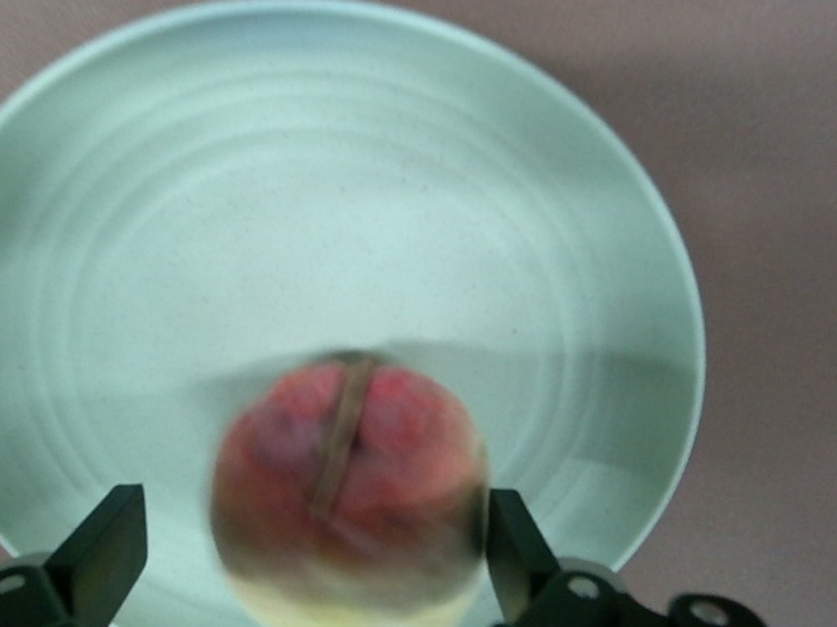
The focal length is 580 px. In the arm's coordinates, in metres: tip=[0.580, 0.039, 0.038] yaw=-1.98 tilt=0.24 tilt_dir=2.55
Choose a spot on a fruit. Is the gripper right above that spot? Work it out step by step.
Fruit: pixel (347, 516)
Going straight down, the gripper lands at: (321, 501)
Offset right in the image ≈ 0.008 m
Offset up in the image ≈ 0.013 m (measured parallel to the ground, though from here the point appears below the landing spot)
Image right, in the arm's axes = (cos(yaw), sin(yaw)) = (cos(-1.98), sin(-1.98)) = (-0.398, -0.917)
Image up, in the arm's axes = (-sin(yaw), cos(yaw)) = (0.917, -0.398)
Move = offset right · image right + offset up · image up = 0.008 · (-0.398, -0.917) + 0.013 · (0.917, -0.398) = (0.009, -0.013) m
New position = tip + move = (0.580, 0.039) + (0.009, -0.013) = (0.589, 0.026) m
Distance to move = √(0.009² + (-0.013)²) = 0.016 m
Lined up (within 0.02 m)? 0.016 < 0.02, so yes
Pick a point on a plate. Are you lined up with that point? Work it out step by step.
Plate: pixel (241, 190)
Going straight down, the gripper lands at: (321, 501)
Offset right in the image ≈ -0.024 m
Offset up in the image ≈ 0.081 m
Image right, in the arm's axes = (cos(yaw), sin(yaw)) = (cos(-1.98), sin(-1.98)) = (-0.398, -0.917)
Image up, in the arm's axes = (-sin(yaw), cos(yaw)) = (0.917, -0.398)
Move = offset right · image right + offset up · image up = -0.024 · (-0.398, -0.917) + 0.081 · (0.917, -0.398) = (0.084, -0.010) m
New position = tip + move = (0.580, 0.039) + (0.084, -0.010) = (0.664, 0.029) m
Distance to move = √(0.084² + (-0.010)²) = 0.085 m
Lined up (within 0.02 m)? 0.085 ≥ 0.02, so no
